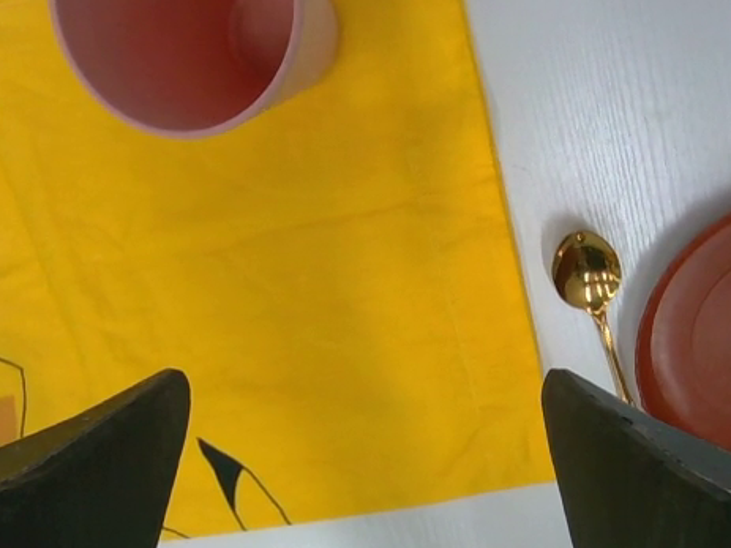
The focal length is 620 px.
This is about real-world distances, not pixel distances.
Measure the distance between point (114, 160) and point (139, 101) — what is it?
0.465 feet

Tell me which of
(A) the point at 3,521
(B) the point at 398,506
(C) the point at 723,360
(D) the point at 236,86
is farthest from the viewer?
(B) the point at 398,506

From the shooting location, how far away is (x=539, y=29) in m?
0.30

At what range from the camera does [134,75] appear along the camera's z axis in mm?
235

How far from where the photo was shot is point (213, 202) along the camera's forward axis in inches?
13.88

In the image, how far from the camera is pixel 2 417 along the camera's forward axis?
0.42m

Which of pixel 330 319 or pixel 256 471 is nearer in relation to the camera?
pixel 330 319

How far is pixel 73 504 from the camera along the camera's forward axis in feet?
0.30

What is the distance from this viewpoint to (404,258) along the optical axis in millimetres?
344

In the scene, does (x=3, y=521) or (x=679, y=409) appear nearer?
(x=3, y=521)

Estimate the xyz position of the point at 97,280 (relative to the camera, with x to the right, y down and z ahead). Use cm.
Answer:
(-16.3, 0.4, 37.9)

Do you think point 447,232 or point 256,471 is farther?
point 256,471

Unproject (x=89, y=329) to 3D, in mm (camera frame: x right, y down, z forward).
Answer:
(-173, 35, 390)

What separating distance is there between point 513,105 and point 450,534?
0.879 feet

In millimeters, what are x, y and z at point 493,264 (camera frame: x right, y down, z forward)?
(70, -5, 337)

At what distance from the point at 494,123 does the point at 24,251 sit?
29.0 cm

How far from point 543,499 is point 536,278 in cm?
14.4

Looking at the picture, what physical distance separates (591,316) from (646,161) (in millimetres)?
87

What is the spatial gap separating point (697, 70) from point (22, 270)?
1.296 feet

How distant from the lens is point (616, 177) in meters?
0.32

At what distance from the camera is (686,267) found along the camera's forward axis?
320 millimetres

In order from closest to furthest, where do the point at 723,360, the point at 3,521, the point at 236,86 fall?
the point at 3,521 < the point at 236,86 < the point at 723,360

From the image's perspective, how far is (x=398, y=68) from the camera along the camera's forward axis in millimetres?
317
